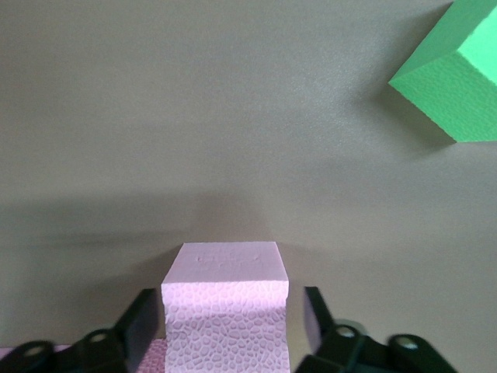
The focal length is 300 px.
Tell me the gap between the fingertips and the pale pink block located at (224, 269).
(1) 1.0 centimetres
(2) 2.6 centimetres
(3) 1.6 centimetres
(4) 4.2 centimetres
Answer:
2
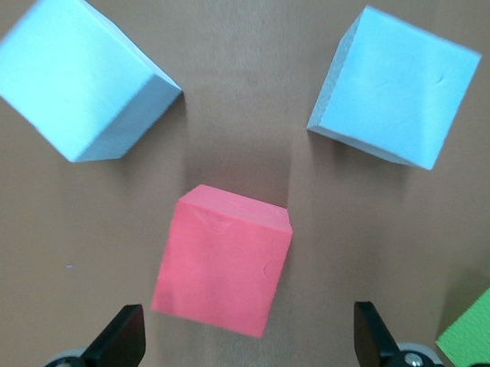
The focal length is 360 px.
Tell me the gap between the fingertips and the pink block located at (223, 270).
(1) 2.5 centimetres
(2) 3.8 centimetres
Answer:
1
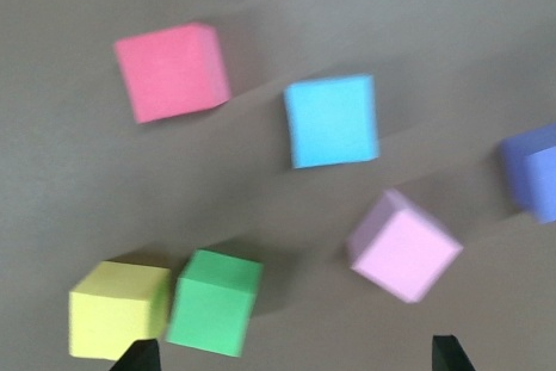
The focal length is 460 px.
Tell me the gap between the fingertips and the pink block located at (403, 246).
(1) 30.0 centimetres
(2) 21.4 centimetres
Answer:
2
